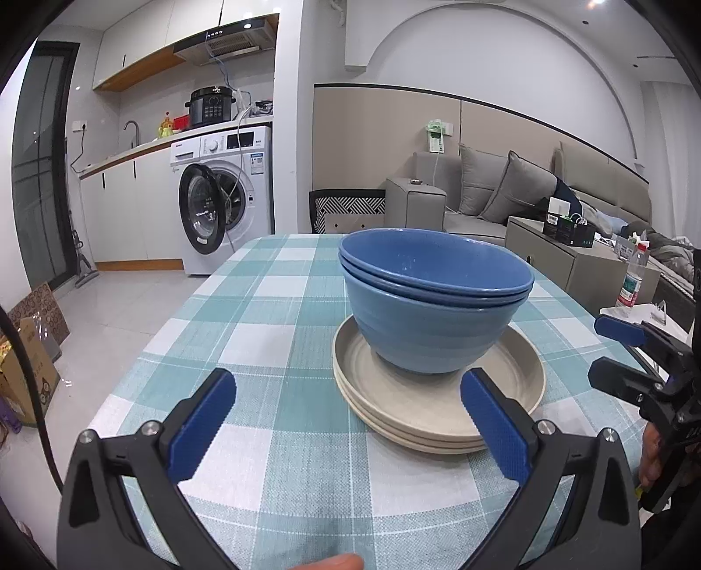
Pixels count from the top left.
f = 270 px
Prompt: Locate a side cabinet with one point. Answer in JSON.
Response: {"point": [565, 259]}

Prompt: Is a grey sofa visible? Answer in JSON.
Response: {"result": true}

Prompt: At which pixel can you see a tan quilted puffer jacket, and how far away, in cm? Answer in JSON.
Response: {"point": null, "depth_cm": null}

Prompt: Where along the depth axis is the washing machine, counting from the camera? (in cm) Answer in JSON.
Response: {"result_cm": 106.7}

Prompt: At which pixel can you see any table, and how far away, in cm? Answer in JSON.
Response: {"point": [262, 316], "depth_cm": 34.0}

